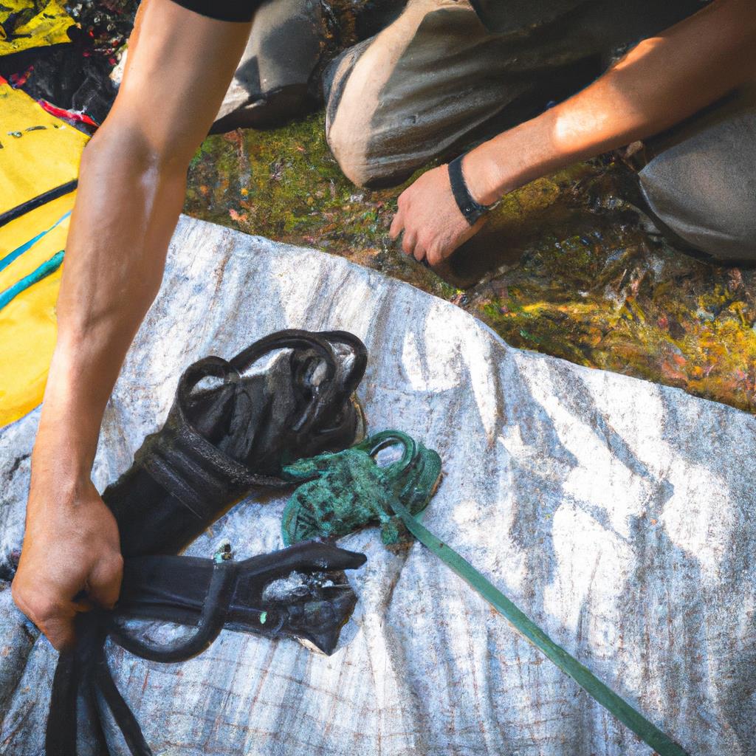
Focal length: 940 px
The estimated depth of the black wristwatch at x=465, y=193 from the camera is 90.1cm.
